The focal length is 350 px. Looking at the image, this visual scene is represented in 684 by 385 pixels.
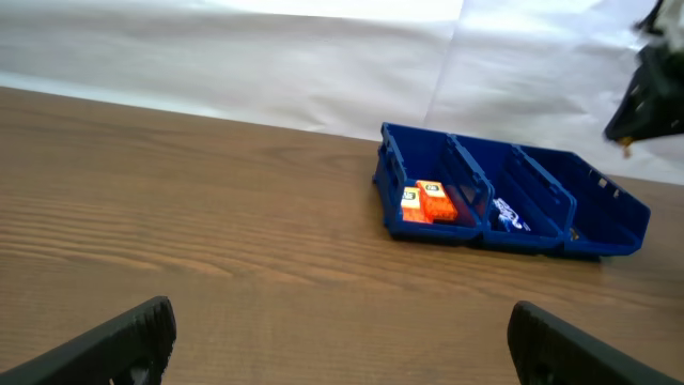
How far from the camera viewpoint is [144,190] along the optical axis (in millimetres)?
390

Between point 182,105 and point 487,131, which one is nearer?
point 182,105

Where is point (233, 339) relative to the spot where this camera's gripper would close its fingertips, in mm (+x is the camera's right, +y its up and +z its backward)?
(-76, -74, -164)

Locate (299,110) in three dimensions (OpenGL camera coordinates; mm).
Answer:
(-58, 139, -583)

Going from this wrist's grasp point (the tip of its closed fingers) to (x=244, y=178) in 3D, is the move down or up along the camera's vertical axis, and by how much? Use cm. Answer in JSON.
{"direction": "up", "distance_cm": 5.6}

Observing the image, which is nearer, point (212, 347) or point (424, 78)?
point (212, 347)

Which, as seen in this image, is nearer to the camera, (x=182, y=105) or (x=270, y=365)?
(x=270, y=365)

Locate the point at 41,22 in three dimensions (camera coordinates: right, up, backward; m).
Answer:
(-0.428, 0.249, -0.502)

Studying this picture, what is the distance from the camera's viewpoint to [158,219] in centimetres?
35.5

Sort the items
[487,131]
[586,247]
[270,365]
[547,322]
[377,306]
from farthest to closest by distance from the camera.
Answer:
[487,131] → [586,247] → [377,306] → [270,365] → [547,322]

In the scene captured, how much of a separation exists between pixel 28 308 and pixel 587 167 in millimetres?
622

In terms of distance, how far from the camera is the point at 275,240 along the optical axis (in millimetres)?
361

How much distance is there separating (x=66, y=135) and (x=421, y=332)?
0.500 m

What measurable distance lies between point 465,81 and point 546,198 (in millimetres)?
247

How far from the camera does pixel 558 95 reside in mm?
585

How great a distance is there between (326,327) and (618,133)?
1.243ft

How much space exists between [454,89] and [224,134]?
38.0 cm

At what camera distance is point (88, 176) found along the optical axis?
39.3cm

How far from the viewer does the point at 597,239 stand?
441 millimetres

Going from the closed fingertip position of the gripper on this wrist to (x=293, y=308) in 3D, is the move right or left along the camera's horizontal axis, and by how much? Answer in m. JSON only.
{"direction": "left", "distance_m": 0.035}

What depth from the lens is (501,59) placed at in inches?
21.63

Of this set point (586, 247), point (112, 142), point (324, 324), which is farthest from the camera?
point (112, 142)

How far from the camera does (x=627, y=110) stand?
0.369 m

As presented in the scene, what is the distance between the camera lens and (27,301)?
0.840 ft

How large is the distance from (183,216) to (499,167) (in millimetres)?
427

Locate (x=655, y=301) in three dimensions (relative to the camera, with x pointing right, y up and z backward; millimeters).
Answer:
(358, -120, -383)

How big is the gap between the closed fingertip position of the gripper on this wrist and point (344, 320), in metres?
0.209
